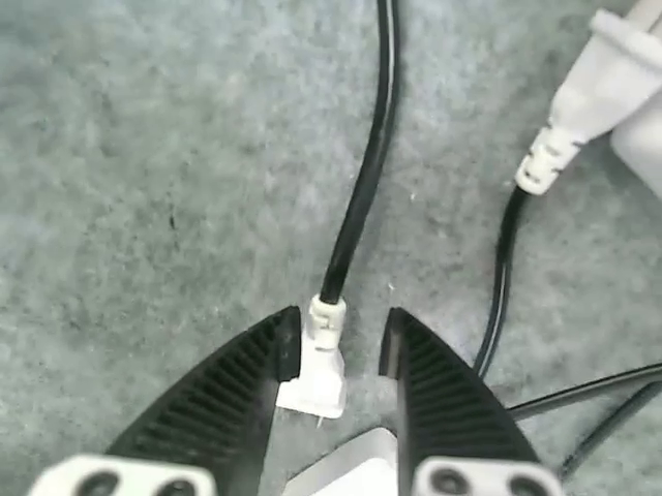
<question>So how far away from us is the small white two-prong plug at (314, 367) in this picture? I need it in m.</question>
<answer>0.145 m.</answer>
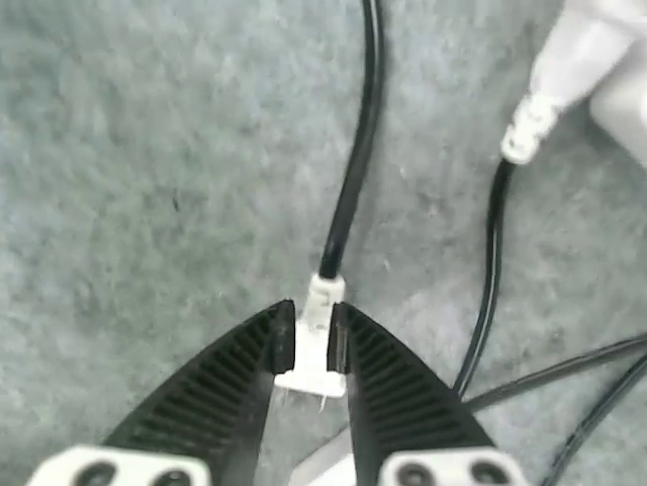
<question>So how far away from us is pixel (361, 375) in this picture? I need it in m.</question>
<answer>0.099 m.</answer>
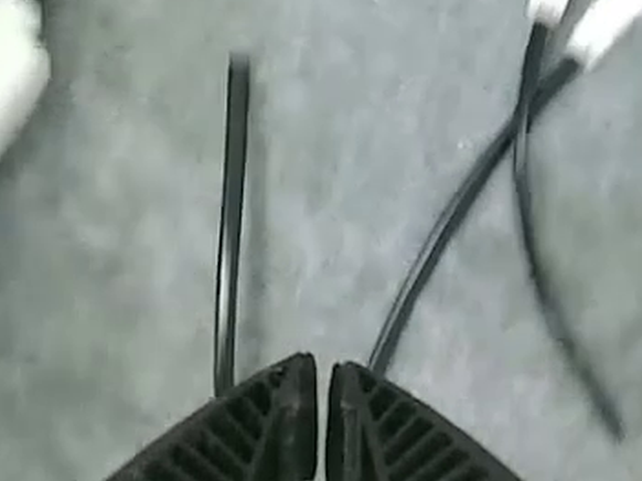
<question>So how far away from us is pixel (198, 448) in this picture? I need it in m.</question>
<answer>0.110 m.</answer>
